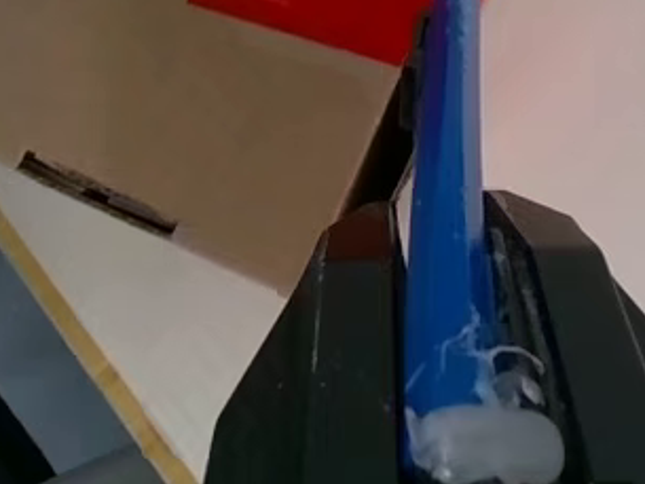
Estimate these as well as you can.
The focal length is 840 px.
Operator: Does point (440, 178) lie farther from the camera than point (142, 41)? True or false?
Robot: False
Operator: Looking at this photo, what's the depth of point (159, 58)?
Robot: About 5.4 in from the camera.
Operator: distance from camera to point (265, 157)?
Robot: The depth is 5.2 in.
